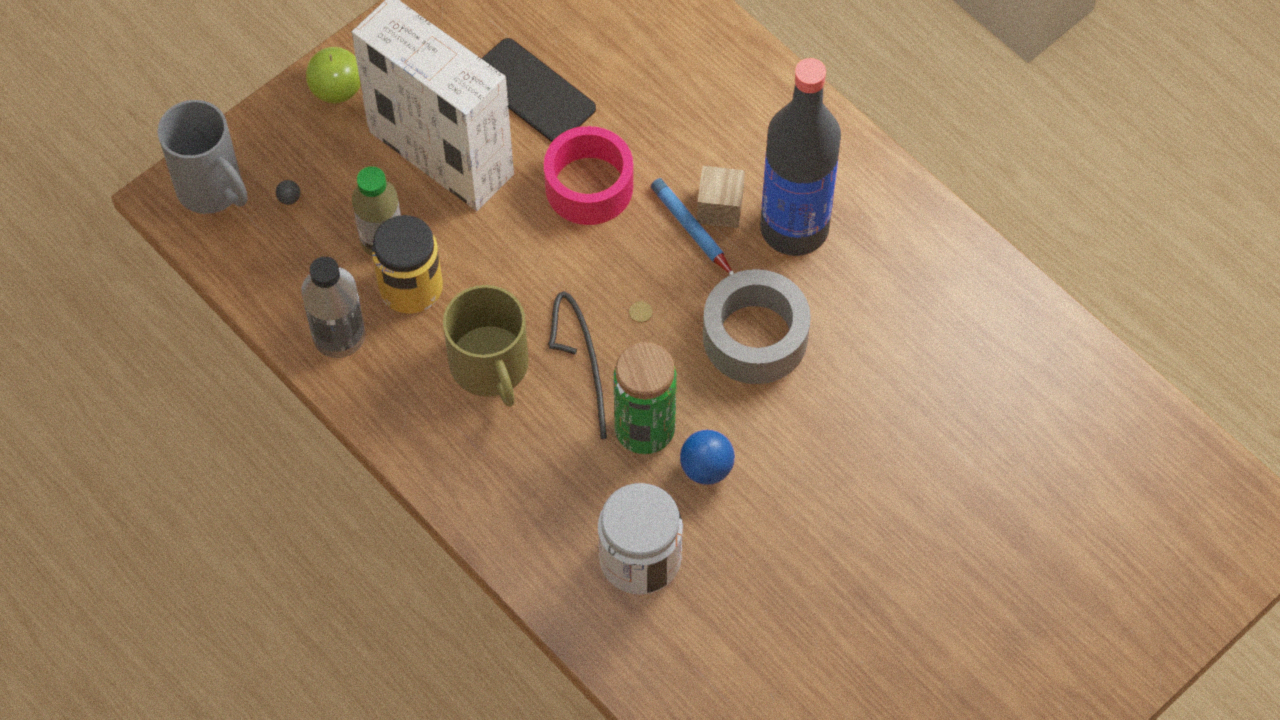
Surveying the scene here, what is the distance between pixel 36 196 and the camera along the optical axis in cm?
376.0

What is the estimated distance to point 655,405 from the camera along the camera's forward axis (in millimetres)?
2569

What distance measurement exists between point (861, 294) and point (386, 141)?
1.815 ft

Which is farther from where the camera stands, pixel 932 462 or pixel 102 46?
pixel 102 46

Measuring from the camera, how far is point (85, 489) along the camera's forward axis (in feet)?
11.619

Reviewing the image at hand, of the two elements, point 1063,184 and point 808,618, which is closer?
point 808,618

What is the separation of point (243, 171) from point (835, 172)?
0.662 meters

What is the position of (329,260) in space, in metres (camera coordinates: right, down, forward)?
(-0.317, -0.102, 2.617)

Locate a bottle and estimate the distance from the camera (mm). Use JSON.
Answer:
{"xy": [800, 167], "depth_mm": 2622}

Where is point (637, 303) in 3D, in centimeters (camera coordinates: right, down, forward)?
(-0.3, -6.1, 275.3)

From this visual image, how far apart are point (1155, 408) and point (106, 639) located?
1497 mm

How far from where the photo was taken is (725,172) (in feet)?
9.112

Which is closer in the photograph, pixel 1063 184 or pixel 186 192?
pixel 186 192

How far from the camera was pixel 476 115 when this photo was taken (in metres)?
2.658

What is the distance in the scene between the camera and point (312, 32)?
3893 millimetres

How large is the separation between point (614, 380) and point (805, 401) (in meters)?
0.237

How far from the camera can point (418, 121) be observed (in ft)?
8.976

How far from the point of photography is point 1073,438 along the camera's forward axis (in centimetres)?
268.0
